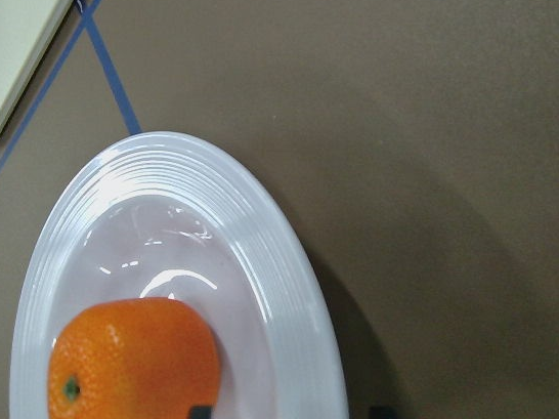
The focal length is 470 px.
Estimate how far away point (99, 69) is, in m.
0.330
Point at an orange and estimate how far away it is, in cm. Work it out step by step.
Location: (132, 358)
Endpoints: (50, 358), (217, 358)
Size in the image = 217 − 50 = 167 px
Physical size ≈ 6.5 cm
Distance from the camera = focal length × physical size / size in the image = 470 × 6.5 / 167 = 18.3 cm
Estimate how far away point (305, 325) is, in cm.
15.1
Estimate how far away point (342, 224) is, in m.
0.186
